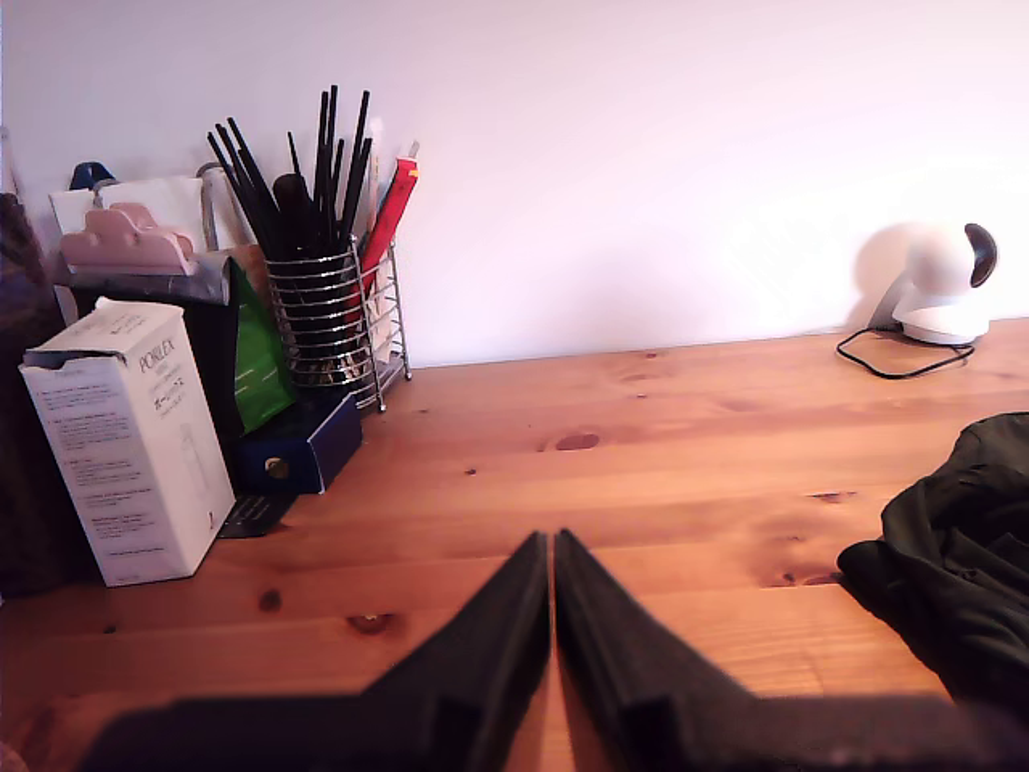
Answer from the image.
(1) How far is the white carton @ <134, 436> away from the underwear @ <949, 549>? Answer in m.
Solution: 0.449 metres.
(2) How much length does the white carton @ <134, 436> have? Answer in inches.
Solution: 6.7 inches.
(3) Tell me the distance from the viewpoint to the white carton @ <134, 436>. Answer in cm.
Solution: 40.3 centimetres.
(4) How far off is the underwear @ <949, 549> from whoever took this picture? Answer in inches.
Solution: 15.6 inches.
